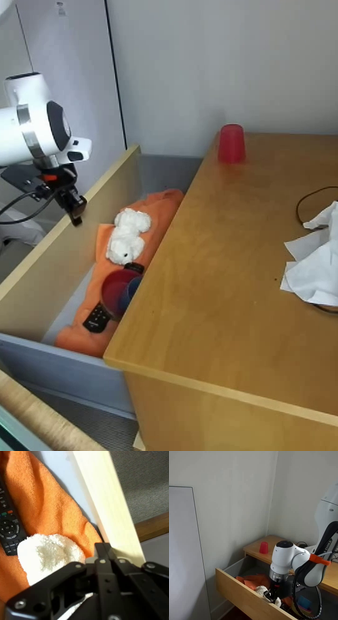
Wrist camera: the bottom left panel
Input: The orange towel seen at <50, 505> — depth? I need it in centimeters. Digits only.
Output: 25
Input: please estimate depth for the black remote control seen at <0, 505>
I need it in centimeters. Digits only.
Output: 24
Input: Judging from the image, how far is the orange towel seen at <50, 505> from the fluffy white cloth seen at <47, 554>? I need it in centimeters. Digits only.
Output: 8
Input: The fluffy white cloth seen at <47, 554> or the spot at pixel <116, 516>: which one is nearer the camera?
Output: spot at pixel <116, 516>
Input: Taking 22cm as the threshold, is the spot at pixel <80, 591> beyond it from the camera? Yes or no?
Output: no
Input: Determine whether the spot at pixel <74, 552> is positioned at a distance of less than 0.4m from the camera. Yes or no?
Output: yes
